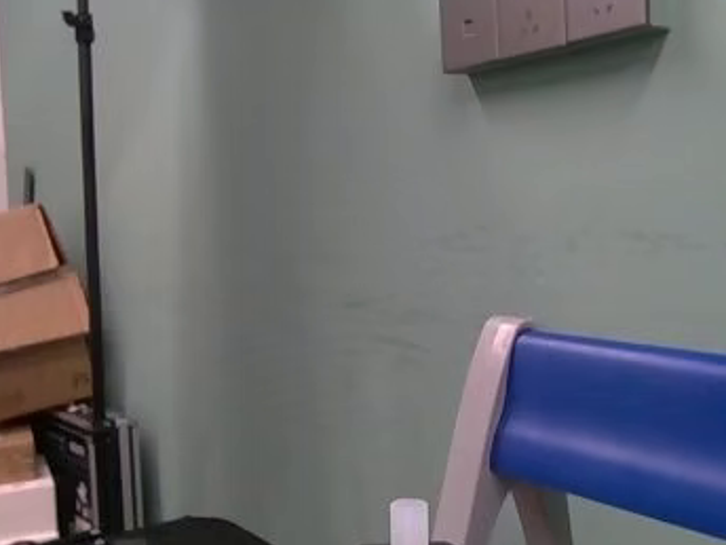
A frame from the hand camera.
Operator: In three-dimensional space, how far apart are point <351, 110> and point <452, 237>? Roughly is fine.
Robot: 26 centimetres.
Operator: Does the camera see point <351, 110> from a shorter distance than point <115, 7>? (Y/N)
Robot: Y.
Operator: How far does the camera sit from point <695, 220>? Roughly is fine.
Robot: 74 centimetres.
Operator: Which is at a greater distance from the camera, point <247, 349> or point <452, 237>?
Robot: Point <247, 349>.
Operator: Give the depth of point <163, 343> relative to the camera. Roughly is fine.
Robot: 168 centimetres.
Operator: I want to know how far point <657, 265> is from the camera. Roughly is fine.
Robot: 77 centimetres.
